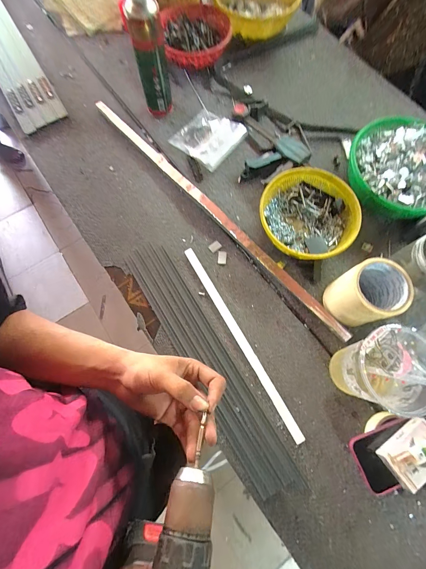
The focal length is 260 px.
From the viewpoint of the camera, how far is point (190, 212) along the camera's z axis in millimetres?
570

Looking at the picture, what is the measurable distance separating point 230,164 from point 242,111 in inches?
5.60

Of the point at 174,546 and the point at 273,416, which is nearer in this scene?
the point at 174,546

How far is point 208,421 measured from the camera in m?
0.28

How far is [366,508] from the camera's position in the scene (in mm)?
420

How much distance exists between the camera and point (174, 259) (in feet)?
1.80

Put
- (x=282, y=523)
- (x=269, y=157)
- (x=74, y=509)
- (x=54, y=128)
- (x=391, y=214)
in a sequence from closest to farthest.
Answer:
(x=74, y=509) < (x=282, y=523) < (x=391, y=214) < (x=269, y=157) < (x=54, y=128)

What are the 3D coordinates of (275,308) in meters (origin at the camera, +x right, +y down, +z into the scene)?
(0.120, 0.046, 0.509)

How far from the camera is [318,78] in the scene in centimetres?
66.3

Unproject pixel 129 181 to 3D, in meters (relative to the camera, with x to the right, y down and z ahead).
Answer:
(-0.193, -0.238, 0.610)

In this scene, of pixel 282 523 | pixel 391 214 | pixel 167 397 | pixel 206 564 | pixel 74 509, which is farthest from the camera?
pixel 391 214

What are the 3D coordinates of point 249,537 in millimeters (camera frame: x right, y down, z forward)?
(166, 1141, 1185)

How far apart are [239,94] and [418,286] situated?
586mm

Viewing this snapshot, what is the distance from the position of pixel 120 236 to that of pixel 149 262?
91 millimetres

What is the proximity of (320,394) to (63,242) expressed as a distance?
167.8cm

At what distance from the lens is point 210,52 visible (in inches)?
24.13

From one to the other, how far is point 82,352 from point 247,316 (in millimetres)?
293

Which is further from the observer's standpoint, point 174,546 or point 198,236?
point 198,236

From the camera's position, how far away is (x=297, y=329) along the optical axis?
0.50 metres

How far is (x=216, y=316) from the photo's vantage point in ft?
1.69

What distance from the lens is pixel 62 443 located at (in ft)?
0.82

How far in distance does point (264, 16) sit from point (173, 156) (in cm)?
45.2

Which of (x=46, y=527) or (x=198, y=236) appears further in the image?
(x=198, y=236)
